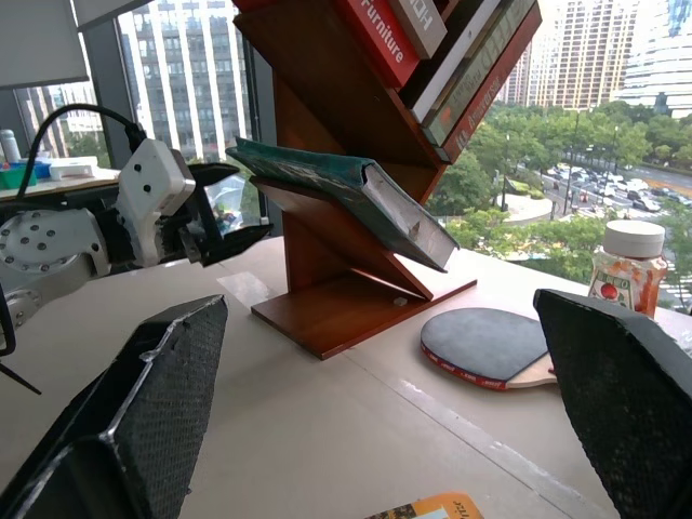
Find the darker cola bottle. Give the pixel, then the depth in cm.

I can't spot any darker cola bottle.

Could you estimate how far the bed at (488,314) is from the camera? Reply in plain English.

I can't spot any bed.

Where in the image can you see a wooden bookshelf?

(323,285)

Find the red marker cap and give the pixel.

I can't answer that: there isn't a red marker cap in the photo.

